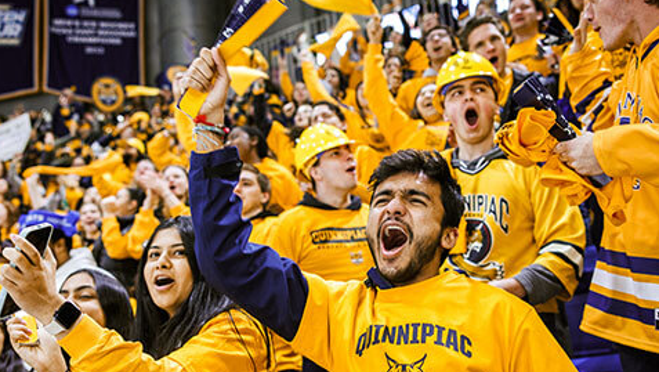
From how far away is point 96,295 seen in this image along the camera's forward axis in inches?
132

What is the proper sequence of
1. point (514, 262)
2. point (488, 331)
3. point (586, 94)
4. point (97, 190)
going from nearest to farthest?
point (488, 331)
point (514, 262)
point (586, 94)
point (97, 190)

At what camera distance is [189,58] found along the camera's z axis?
1719 centimetres

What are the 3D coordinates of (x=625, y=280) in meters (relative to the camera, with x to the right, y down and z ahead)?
(0.95, 0.30, 2.04)

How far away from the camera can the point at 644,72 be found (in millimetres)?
2000

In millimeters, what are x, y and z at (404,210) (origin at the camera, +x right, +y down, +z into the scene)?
(246, 82, 2098)

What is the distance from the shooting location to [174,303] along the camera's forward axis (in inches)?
108

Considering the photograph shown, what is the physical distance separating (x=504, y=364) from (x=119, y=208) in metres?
5.09

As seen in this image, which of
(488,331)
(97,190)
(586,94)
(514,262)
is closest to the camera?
(488,331)

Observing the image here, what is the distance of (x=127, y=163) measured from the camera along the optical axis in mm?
9823

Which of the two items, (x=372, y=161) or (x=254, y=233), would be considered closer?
(x=254, y=233)

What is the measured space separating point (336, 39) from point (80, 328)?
4073 millimetres

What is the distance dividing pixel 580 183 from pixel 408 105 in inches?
187

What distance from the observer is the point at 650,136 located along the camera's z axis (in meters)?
1.62

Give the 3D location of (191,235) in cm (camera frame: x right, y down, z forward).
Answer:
(-60, 22, 280)

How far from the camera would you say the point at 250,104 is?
9.55 m

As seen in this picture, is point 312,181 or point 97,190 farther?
point 97,190

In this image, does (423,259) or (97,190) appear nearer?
(423,259)

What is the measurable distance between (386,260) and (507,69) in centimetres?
268

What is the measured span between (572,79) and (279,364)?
229 cm

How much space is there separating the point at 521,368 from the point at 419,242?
1.60ft

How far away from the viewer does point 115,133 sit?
11639 mm

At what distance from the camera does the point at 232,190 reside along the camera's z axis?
1.77 metres
